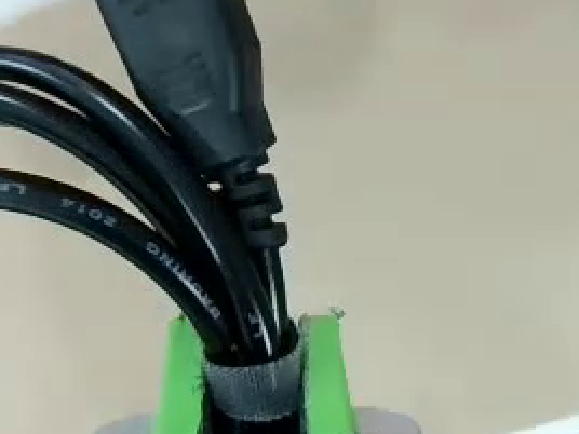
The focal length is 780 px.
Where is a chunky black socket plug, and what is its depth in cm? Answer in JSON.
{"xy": [184, 35], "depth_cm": 12.0}
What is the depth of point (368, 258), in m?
0.453
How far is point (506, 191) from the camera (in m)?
0.438
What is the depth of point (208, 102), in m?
0.122
